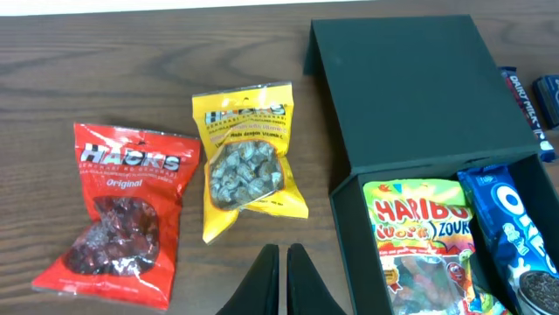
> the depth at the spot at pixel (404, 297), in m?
0.271 meters from the camera.
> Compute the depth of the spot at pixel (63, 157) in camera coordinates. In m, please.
Close to 0.306 meters.
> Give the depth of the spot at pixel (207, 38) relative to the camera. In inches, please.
The camera is 15.1 inches from the spot at pixel (207, 38).
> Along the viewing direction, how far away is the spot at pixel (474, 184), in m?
Depth: 0.292 meters.
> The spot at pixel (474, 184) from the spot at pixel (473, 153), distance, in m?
Around 0.042 meters.
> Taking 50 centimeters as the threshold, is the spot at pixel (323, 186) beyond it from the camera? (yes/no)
no
